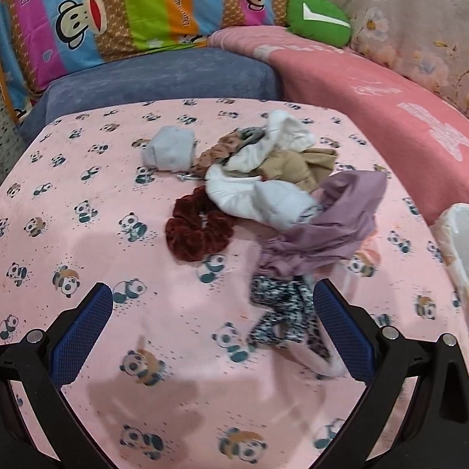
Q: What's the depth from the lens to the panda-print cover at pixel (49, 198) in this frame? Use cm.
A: 27.7 cm
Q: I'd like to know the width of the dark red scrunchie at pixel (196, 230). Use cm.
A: 6.0 cm
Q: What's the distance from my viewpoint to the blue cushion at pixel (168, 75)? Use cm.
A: 59.9 cm
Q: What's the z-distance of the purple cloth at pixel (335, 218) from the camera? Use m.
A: 0.164 m
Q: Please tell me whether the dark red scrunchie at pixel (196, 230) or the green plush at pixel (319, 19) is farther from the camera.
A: the green plush
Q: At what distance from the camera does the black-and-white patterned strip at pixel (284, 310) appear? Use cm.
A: 17.7 cm
